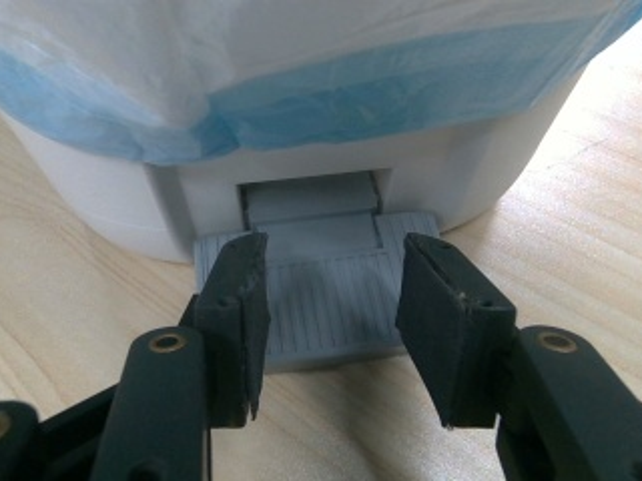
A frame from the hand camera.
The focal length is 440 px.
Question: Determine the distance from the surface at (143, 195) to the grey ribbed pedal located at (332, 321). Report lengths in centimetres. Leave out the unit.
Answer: 5.2

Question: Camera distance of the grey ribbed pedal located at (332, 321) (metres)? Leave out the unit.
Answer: 0.097

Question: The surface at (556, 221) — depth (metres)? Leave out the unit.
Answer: 0.148

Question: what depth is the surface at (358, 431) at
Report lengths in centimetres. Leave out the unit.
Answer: 10.6

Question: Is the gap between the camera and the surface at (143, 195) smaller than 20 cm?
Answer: yes

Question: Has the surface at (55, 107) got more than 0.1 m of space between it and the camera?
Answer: no

